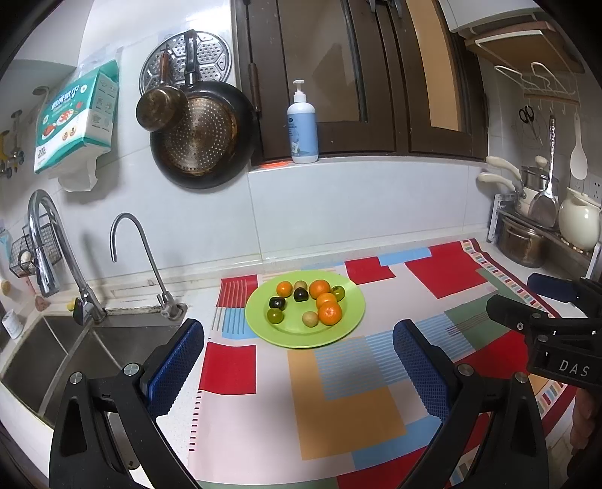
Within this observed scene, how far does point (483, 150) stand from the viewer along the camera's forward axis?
0.518 metres

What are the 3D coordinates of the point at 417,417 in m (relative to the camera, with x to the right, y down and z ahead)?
(0.147, 0.200, 0.205)

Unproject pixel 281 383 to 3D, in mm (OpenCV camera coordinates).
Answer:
(-24, 178, 286)

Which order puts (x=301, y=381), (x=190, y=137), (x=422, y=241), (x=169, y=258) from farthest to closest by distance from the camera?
(x=422, y=241) > (x=169, y=258) > (x=190, y=137) > (x=301, y=381)

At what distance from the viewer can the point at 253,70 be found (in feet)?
1.247

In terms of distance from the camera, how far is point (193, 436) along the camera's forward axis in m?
0.197

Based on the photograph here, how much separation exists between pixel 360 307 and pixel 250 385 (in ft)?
0.734

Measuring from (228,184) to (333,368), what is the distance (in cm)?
39.0

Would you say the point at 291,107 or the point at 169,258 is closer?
the point at 291,107

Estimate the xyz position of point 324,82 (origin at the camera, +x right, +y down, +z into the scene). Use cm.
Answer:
(6.4, -41.4, 43.7)

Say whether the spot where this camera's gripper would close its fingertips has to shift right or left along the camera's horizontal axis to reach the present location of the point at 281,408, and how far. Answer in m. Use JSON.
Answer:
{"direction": "left", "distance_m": 0.021}

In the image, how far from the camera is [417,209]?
52.0 cm

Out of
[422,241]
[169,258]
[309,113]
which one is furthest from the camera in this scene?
[422,241]

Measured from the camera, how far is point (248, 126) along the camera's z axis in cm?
37.2

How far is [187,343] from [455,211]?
0.686 metres

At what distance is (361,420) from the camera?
0.720ft

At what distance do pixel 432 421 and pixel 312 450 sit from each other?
0.149m

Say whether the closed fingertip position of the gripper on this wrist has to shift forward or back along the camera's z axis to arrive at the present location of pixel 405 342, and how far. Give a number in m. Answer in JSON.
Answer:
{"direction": "back", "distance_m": 0.039}

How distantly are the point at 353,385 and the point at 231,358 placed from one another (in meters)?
0.190

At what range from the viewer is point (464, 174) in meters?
0.485

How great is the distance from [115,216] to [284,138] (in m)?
0.452

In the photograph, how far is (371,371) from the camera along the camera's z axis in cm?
28.5

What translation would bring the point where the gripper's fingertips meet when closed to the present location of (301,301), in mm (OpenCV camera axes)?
(7, 55, 309)

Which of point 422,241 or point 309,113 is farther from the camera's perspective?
point 422,241

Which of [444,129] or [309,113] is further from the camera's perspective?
[444,129]

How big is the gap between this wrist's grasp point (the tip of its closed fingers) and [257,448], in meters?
0.208

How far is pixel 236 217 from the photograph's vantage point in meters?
0.479
